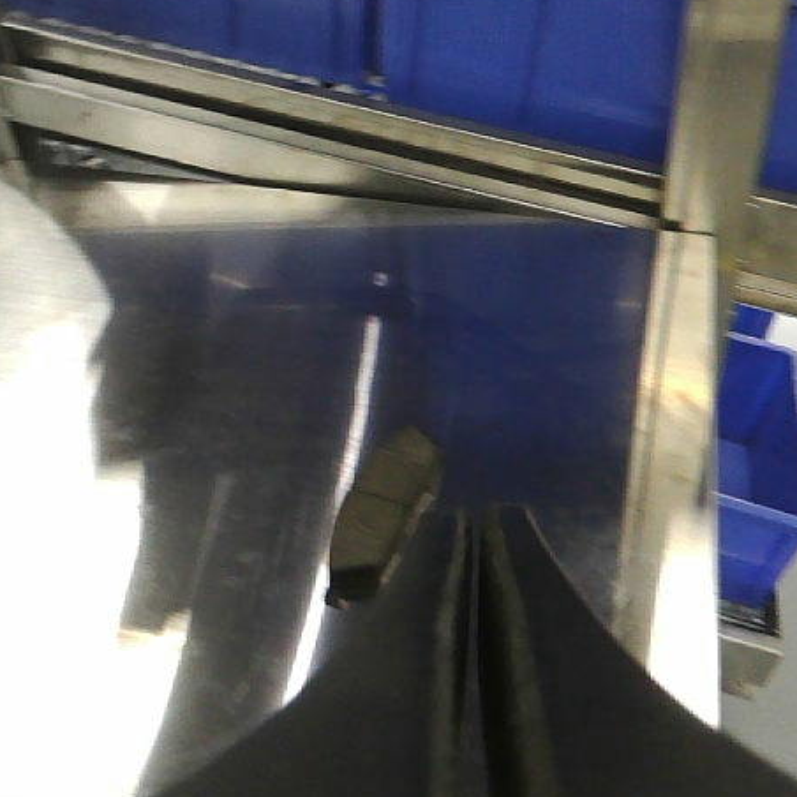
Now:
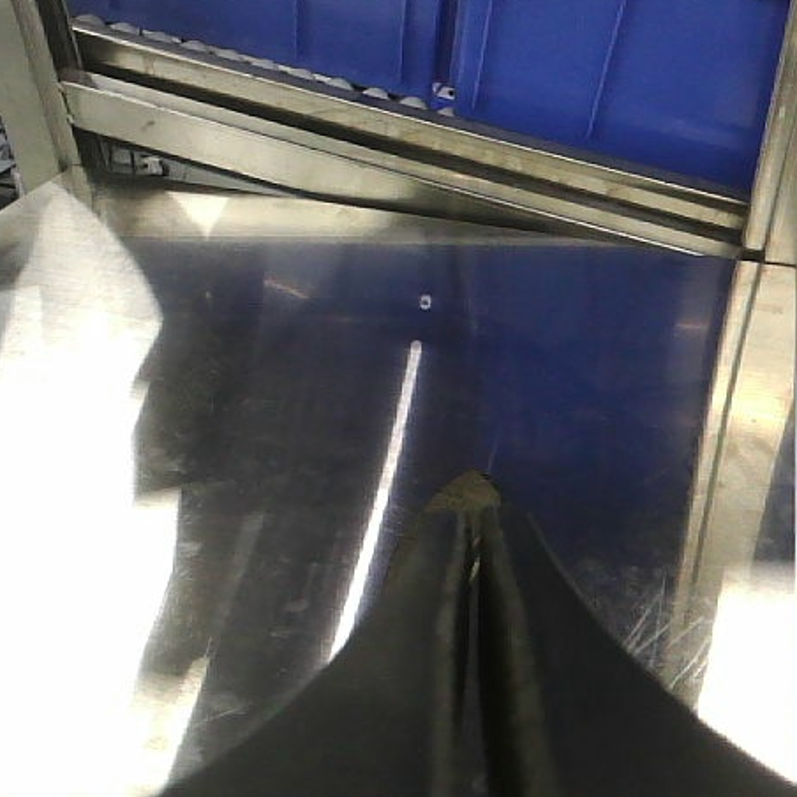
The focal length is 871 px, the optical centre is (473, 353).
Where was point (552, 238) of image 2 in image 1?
[486, 216]
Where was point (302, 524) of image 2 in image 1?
[264, 486]
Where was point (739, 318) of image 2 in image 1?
[662, 284]
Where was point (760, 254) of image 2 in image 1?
[678, 224]
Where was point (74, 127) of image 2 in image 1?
[11, 121]
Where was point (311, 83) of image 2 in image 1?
[243, 72]
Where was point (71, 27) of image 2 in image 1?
[2, 23]
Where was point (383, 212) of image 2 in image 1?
[322, 195]
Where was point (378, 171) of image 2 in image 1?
[314, 156]
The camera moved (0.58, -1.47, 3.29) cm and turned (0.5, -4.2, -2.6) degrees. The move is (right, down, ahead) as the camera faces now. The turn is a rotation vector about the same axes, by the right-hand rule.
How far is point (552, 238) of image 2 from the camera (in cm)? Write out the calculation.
Match in image 1: (486, 216)
Lens distortion: small
With the camera's turn undone = (486, 216) rotated by (-0.5, 4.2, 2.6) degrees = (556, 225)
Parallax in y = 225 - 238 = -13 px
Pixels from centre = 225 - 353 = -128 px
Depth = (focal length · move down - pixels from centre · move ahead) / parallax = (871 · (-1.47) - (-128) · 3.29) / (-13) = (-1280.37 - (-421.12)) / (-13) = -859.25 / (-13) = 66.1 cm
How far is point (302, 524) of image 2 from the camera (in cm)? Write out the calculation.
Match in image 1: (264, 486)
Lens distortion: small
With the camera's turn undone = (264, 486) rotated by (-0.5, 4.2, 2.6) degrees = (324, 484)
Parallax in y = 484 - 524 = -40 px
Pixels from centre = 484 - 353 = 131 px
Depth = (focal length · move down - pixels from centre · move ahead) / parallax = (871 · (-1.47) - 131 · 3.29) / (-40) = (-1280.37 - 430.99) / (-40) = -1711.36 / (-40) = 42.8 cm
